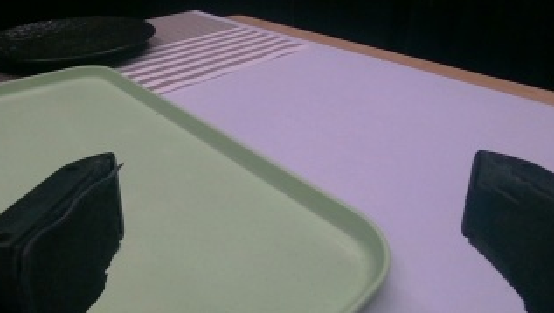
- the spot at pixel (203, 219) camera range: 21.5 cm
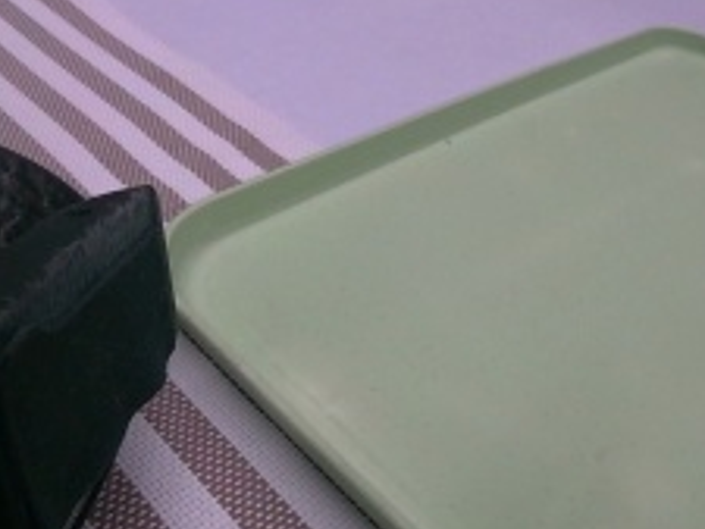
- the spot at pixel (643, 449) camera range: 17.8 cm
